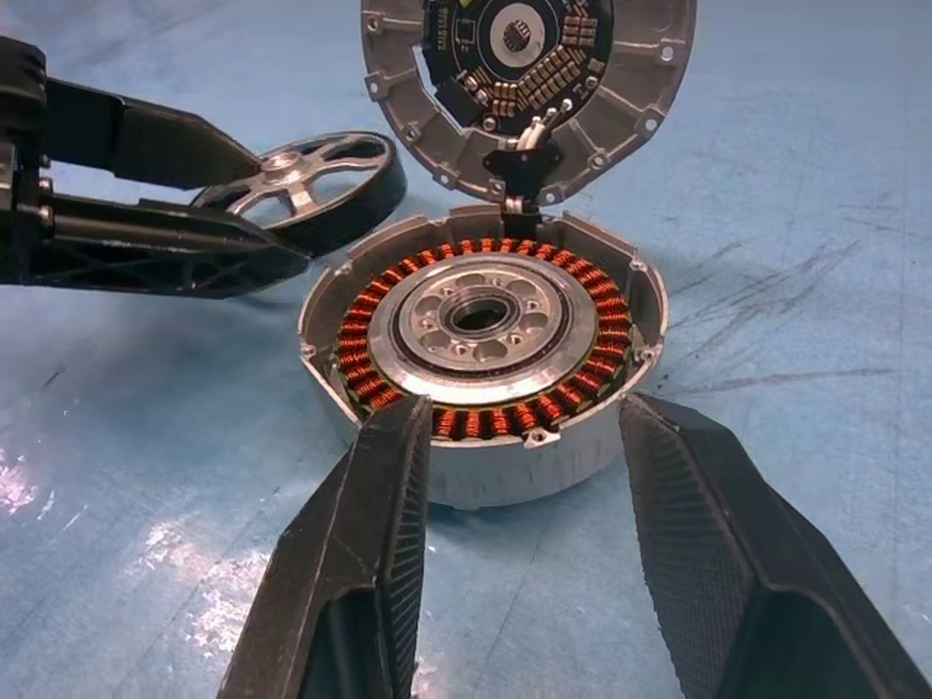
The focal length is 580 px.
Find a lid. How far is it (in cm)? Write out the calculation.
Location: (590, 69)
Edge pixels: (379, 102), (672, 102)
Apparent size = 672 - 379 = 293 px
Real size: about 8.5 cm
Distance from the camera = focal length * real size / apparent size = 580 * 8.5 / 293 = 16.8 cm
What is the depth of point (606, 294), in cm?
15.7
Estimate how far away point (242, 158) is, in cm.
22.4
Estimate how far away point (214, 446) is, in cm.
16.7
